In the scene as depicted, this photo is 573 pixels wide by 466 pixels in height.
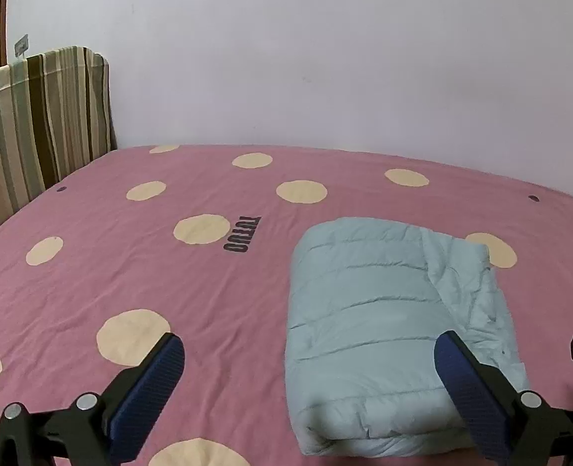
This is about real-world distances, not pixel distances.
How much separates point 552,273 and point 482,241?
0.518 ft

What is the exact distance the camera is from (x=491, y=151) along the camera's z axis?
2.409 feet

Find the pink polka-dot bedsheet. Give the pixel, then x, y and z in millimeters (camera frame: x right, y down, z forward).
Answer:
(220,336), at (-77, 119, 340)

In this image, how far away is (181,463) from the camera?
0.20 metres

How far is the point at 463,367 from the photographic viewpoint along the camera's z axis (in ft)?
0.25

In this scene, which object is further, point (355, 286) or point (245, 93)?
point (245, 93)

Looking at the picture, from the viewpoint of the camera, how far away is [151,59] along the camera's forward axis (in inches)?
34.09

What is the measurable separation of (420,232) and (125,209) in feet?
1.95

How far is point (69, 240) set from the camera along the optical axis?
53.0cm

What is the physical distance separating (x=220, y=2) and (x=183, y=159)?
49.8 cm

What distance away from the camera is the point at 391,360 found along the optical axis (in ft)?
0.68

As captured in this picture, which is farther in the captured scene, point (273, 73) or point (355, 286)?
point (273, 73)

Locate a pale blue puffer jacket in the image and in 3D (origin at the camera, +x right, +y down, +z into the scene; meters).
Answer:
(390, 341), at (0.081, 0.084, 0.221)

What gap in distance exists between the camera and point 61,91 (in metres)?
0.75

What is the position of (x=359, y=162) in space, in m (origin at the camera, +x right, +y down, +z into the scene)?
(0.191, -0.189, 0.790)

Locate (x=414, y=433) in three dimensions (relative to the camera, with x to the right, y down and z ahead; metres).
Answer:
(0.092, 0.146, 0.178)

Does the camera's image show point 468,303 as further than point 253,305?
No

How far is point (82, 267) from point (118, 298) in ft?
0.44

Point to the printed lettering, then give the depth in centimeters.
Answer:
(242, 233), 52.8 centimeters

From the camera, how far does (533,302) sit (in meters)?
0.36
